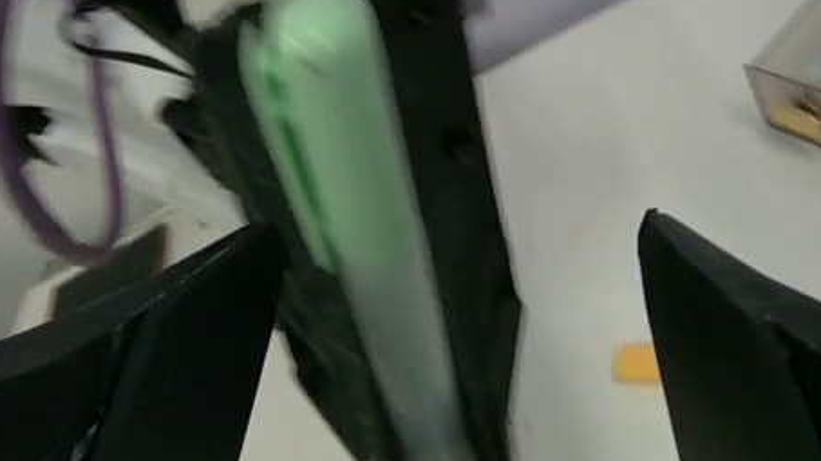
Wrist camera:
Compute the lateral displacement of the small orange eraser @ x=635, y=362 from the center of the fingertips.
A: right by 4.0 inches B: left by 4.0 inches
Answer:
A: right by 4.0 inches
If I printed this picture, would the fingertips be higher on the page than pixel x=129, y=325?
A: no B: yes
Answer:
B: yes
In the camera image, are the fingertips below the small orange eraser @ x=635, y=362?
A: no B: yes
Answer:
A: no
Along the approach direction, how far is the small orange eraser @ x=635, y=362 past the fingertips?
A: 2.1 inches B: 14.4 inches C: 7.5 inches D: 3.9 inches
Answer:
D: 3.9 inches
